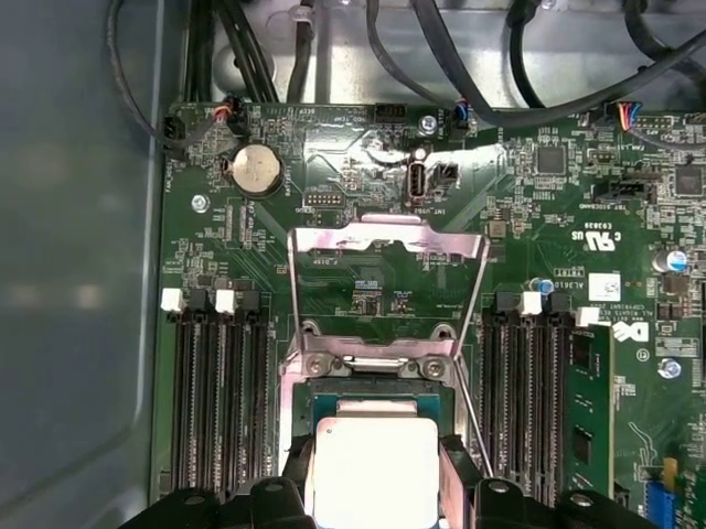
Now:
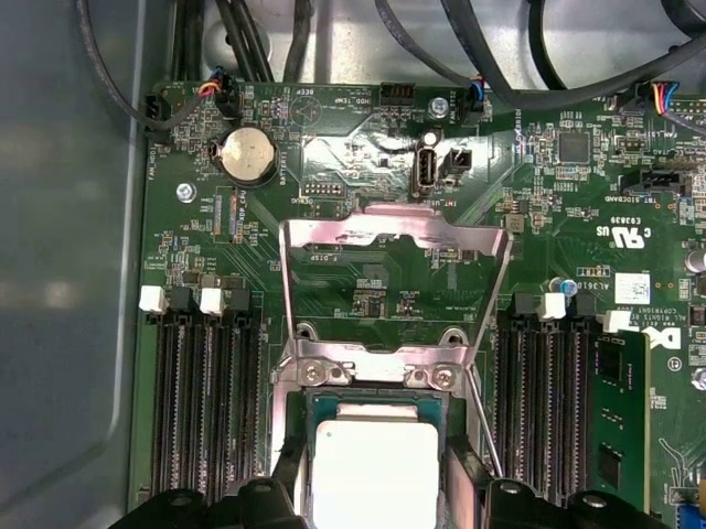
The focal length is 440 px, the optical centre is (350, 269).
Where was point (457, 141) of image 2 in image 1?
[444, 155]
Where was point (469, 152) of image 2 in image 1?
[455, 165]
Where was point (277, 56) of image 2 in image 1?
[281, 77]
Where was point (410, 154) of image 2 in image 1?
[403, 167]
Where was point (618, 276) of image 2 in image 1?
[591, 275]
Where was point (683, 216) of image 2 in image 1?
[650, 221]
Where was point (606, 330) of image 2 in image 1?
[578, 324]
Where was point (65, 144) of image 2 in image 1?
[98, 164]
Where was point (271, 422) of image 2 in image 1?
[279, 410]
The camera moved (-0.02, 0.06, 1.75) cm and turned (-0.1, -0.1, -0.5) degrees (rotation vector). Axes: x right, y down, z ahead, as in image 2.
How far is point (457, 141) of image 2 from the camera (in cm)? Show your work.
Match in image 1: (444, 155)
Lens distortion: small
Corrected for the turn = (444, 155) rotated by (0.1, 0.1, 0.5) degrees = (446, 155)
Shift in y = 155 - 141 = 14 px
Pixels from centre = 155 - 269 = -114 px
Depth = (focal length * move down - pixels from centre * move ahead) / shift = (440 * 0.06 - (-114) * 1.75) / 14 = (26.4 - (-199.5)) / 14 = 225.9 / 14 = 16.1 cm
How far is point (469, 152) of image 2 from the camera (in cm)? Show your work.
Match in image 1: (455, 165)
Lens distortion: small
Corrected for the turn = (455, 165) rotated by (0.1, 0.1, 0.5) degrees = (457, 165)
Shift in y = 165 - 152 = 13 px
Pixels from centre = 165 - 269 = -104 px
Depth = (focal length * move down - pixels from centre * move ahead) / shift = (440 * 0.06 - (-104) * 1.75) / 13 = (26.4 - (-182)) / 13 = 208.4 / 13 = 16.0 cm
